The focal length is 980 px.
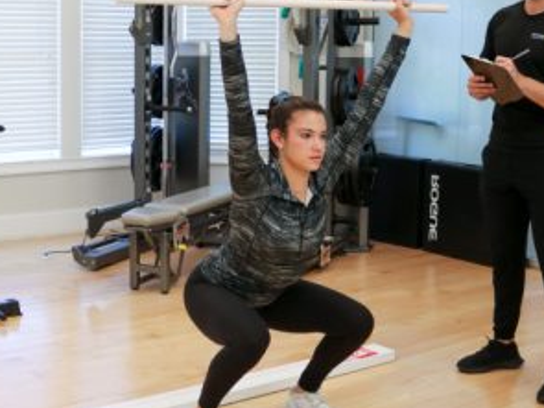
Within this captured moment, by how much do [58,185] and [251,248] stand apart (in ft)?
12.8

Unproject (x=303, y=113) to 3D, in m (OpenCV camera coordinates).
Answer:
(0.09, -0.26, 2.79)

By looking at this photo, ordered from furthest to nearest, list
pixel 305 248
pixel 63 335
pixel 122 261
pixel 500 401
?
pixel 122 261, pixel 63 335, pixel 500 401, pixel 305 248

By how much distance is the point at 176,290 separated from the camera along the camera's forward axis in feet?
16.7

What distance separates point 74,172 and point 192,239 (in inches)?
67.5

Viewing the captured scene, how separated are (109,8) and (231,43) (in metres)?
4.23

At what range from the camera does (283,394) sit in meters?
3.62

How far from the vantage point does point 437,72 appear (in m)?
6.38

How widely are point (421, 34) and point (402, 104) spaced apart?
1.58 feet

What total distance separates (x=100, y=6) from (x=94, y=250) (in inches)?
75.0

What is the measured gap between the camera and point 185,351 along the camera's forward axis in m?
4.08

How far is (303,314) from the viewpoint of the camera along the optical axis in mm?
3064

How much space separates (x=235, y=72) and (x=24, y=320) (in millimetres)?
2280

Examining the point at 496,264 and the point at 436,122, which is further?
the point at 436,122

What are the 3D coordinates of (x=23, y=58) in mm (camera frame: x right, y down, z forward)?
(-1627, -951, 6291)

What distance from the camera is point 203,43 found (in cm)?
593

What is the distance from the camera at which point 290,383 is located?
366 cm

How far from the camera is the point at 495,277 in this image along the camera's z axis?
383 cm

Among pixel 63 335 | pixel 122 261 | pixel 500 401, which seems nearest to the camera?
pixel 500 401

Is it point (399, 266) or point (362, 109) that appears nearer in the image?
point (362, 109)

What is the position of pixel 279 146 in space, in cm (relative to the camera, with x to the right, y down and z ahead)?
(2, -17, 287)

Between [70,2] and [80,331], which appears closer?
[80,331]

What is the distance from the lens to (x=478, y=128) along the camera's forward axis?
614 centimetres
